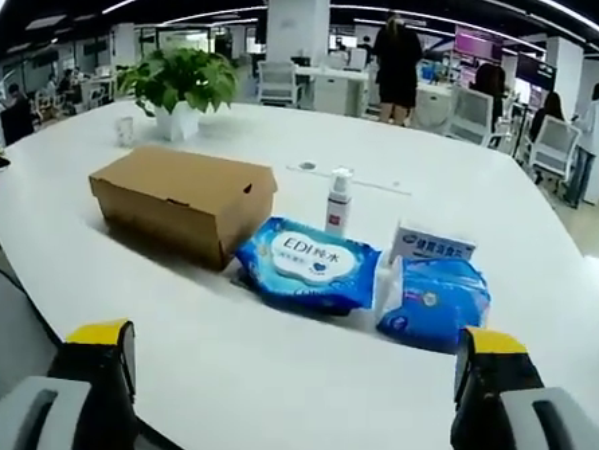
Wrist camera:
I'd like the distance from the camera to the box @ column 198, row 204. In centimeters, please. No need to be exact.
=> Along the camera's viewing axis, the box @ column 198, row 204 is 34 centimeters out.
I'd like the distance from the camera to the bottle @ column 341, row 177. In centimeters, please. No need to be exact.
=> Along the camera's viewing axis, the bottle @ column 341, row 177 is 37 centimeters out.
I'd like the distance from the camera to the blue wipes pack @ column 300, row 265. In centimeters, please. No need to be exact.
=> Along the camera's viewing axis, the blue wipes pack @ column 300, row 265 is 34 centimeters out.
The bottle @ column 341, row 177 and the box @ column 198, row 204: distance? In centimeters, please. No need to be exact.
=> Straight-line distance, the bottle @ column 341, row 177 to the box @ column 198, row 204: 19 centimeters.
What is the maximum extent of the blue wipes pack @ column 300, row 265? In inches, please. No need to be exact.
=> The real-world length of the blue wipes pack @ column 300, row 265 comes to approximately 7 inches.
